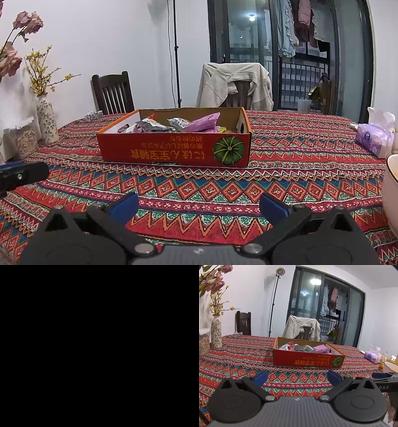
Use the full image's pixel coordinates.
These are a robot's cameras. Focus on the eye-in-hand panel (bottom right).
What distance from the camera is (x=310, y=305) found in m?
2.16

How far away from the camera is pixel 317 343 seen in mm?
606

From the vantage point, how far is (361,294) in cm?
213.2

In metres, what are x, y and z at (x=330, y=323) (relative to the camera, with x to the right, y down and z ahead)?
(1.560, -1.154, 4.103)

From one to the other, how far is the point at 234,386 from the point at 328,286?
3.25 metres

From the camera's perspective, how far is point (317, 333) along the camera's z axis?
1.37m

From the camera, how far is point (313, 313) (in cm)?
223.8

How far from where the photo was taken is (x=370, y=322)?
230.7 cm

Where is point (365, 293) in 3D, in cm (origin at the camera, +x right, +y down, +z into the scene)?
(223.4, -178.5, 205.6)

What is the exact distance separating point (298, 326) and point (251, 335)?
81.3 centimetres

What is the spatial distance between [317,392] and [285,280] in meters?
2.20

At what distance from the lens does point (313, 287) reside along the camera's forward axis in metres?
1.99

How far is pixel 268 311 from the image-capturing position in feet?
6.04

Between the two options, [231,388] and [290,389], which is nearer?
[231,388]

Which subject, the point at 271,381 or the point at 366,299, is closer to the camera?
the point at 271,381

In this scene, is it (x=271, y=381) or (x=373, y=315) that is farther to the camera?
(x=373, y=315)

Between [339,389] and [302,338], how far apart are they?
1.38m
